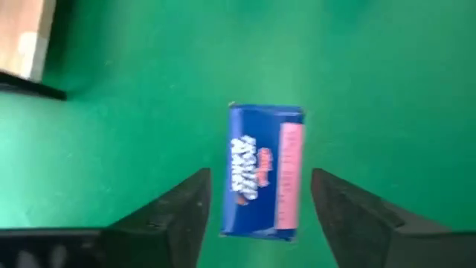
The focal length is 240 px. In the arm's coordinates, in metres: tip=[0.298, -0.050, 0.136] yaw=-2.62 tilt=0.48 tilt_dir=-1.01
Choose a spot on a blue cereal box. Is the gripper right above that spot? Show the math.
Blue cereal box: at (266, 127)
Where the gripper would land: (260, 176)
Gap right in the image: about 0.004 m
Gap up in the image: about 0.027 m
Image right, in the arm's axes = (cos(yaw), sin(yaw)) = (cos(-2.62), sin(-2.62)) = (-0.867, -0.498)
Image up, in the arm's axes = (-sin(yaw), cos(yaw)) = (0.498, -0.867)
Move = gap right * image right + gap up * image up = 0.004 * (-0.867, -0.498) + 0.027 * (0.498, -0.867) = (0.010, -0.025) m
New position = tip + move = (0.298, -0.050) + (0.010, -0.025) = (0.308, -0.075) m
Length of the move = sqrt(0.010^2 + (-0.025)^2) = 0.027 m
Lined up (within 0.02 m)? 0.027 >= 0.02, so no
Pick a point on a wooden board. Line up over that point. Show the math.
Wooden board: at (25, 14)
Where the gripper would land: (260, 176)
Gap right in the image: about -0.213 m
Gap up in the image: about 0.148 m
Image right, in the arm's axes = (cos(yaw), sin(yaw)) = (cos(-2.62), sin(-2.62)) = (-0.867, -0.498)
Image up, in the arm's axes = (-sin(yaw), cos(yaw)) = (0.498, -0.867)
Move = gap right * image right + gap up * image up = -0.213 * (-0.867, -0.498) + 0.148 * (0.498, -0.867) = (0.258, -0.022) m
New position = tip + move = (0.298, -0.050) + (0.258, -0.022) = (0.556, -0.072) m
Length of the move = sqrt(0.258^2 + (-0.022)^2) = 0.259 m
Lined up before the move (within 0.02 m)? 0.259 >= 0.02, so no
